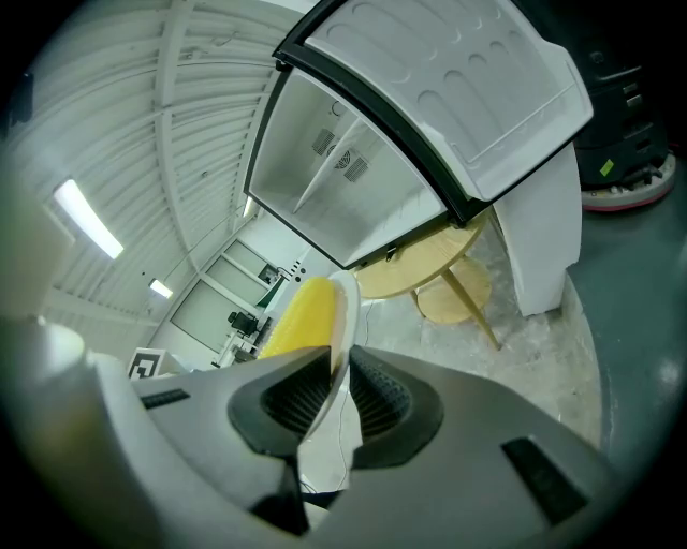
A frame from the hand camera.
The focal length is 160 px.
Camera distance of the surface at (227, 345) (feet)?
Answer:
It's 12.4 ft away.
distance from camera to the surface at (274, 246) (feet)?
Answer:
Looks like 17.0 ft.
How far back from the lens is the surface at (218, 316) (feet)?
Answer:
13.4 ft.
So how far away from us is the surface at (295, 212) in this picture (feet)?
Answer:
Somewhere near 1.7 ft.
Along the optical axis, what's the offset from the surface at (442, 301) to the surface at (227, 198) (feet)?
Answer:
8.6 ft, approximately.
